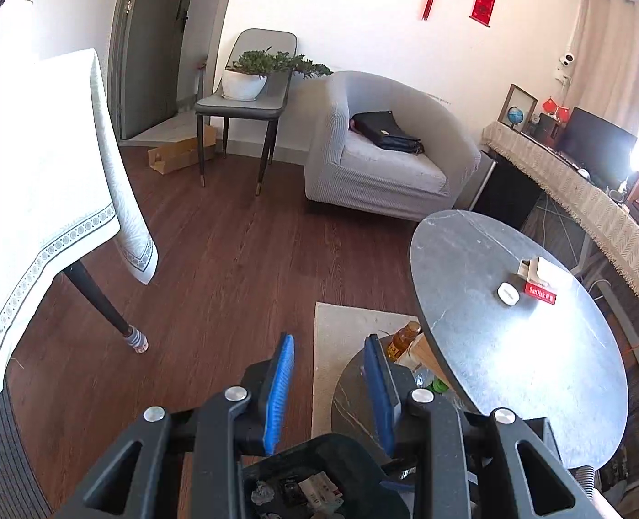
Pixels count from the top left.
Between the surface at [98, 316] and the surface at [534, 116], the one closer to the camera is the surface at [98, 316].
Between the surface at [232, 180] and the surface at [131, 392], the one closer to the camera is the surface at [131, 392].
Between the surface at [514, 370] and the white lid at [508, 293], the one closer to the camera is the surface at [514, 370].
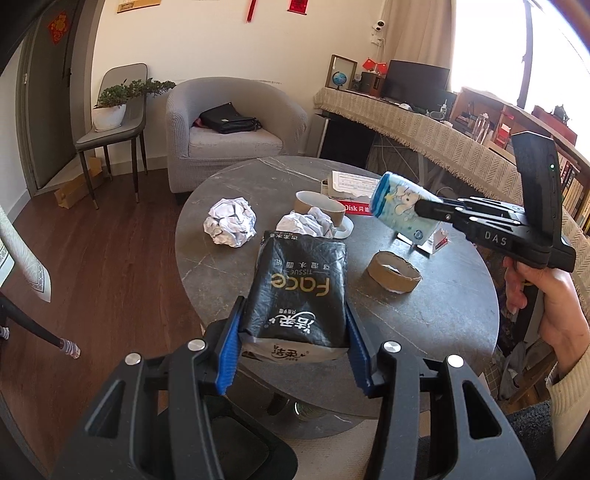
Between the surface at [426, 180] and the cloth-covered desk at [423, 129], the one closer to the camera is the cloth-covered desk at [423, 129].
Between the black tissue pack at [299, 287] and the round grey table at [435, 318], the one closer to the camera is the black tissue pack.
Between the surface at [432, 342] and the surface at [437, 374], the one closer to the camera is the surface at [437, 374].
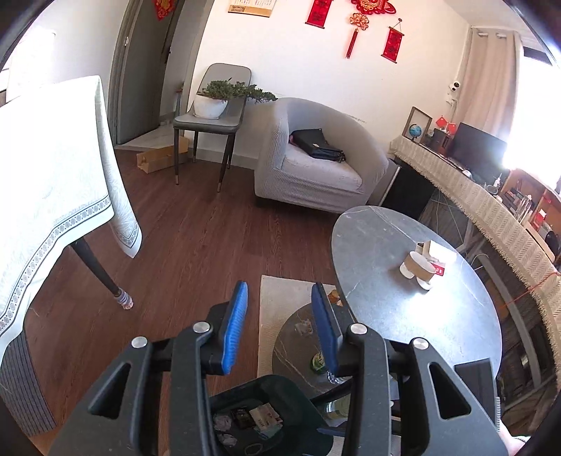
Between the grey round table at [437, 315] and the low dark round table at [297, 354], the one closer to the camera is the grey round table.
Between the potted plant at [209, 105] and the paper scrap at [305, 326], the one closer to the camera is the paper scrap.
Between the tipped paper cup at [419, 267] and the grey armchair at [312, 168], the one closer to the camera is the tipped paper cup.
